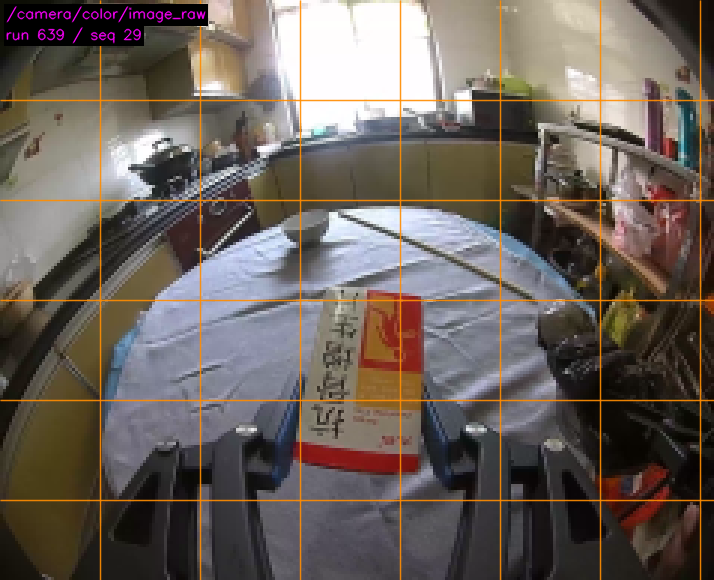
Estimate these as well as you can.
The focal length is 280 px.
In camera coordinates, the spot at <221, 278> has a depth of 0.56 metres.
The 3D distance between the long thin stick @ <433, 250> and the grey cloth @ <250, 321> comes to 0.36 metres.
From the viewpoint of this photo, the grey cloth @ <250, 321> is 0.42 metres away.
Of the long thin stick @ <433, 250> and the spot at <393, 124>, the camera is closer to the long thin stick @ <433, 250>.
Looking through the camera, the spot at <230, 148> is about 1.39 metres away.
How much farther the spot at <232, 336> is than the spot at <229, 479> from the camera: 0.35 metres.
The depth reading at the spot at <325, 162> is 1.33 metres.
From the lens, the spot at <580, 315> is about 0.12 metres away.
